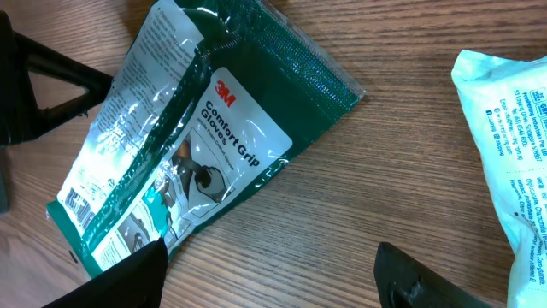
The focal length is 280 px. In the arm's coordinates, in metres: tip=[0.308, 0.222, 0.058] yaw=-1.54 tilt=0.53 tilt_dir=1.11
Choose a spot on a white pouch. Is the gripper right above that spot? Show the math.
White pouch: at (513, 128)
Spot straight below the gripper: (328, 195)
Gap right in the picture ~ 0.070 m
Gap up in the picture ~ 0.044 m
Picture right, in the arm's axes = (cos(yaw), sin(yaw)) = (cos(-1.54), sin(-1.54)) = (0.031, -1.000)
Picture up, in the arm's axes = (-sin(yaw), cos(yaw)) = (1.000, 0.031)
Move = gap right * picture right + gap up * picture up = 0.070 * (0.031, -1.000) + 0.044 * (1.000, 0.031) = (0.046, -0.069) m
Target = tip + move = (0.308, 0.222) + (0.046, -0.069) = (0.354, 0.153) m
Distance to move = sqrt(0.046**2 + (-0.069)**2) = 0.083 m
Lined up (within 0.02 m)? 0.083 >= 0.02, so no
